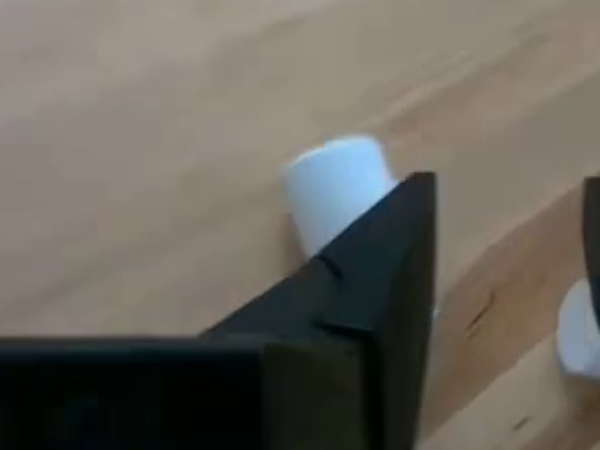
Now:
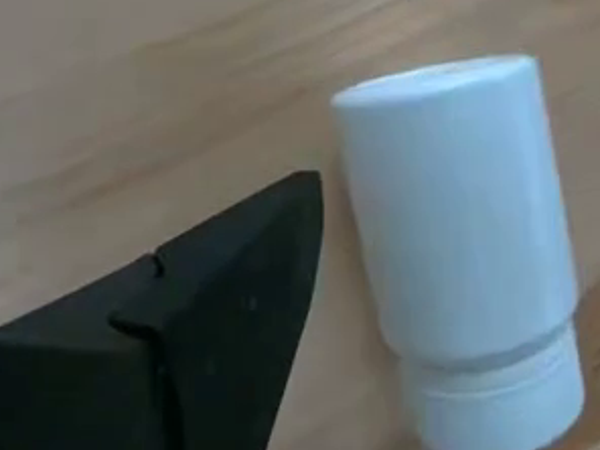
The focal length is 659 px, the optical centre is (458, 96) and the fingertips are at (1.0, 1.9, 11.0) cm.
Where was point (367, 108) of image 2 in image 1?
[299, 164]
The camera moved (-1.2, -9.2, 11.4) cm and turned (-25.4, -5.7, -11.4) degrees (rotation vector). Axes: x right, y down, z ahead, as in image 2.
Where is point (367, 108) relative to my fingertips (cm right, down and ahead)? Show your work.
Match in image 1: (299, 164)
Lens distortion: small
Without the rotation = (299, 164) rotated by (25.4, 5.7, 11.4) degrees = (379, -163)
Disparity in y = -163 − 108 = -271 px
Pixels from centre = -163 − 96 = -259 px
Depth = (focal length × move down − pixels from centre × move ahead) ÷ disparity = (659 × (-9.2) − (-259) × 11.4) ÷ (-271) = (-6062.8 − (-2952.6)) ÷ (-271) = -3110.2 ÷ (-271) = 11.5 cm
Right of the camera = (x − centre x) × depth ÷ focal length = (367 − 458) × 11.5 ÷ 659 = -1.6 cm
Down from the camera = (y − centre y) × depth ÷ focal length = (108 − 96) × 11.5 ÷ 659 = 0.2 cm
Offset = (right, down, depth) − fingertips = (-1.6, 0.2, 11.5) − (1.0, 1.9, 11.0) = (-2.6, -1.7, 0.5) cm
Between the fingers? maybe
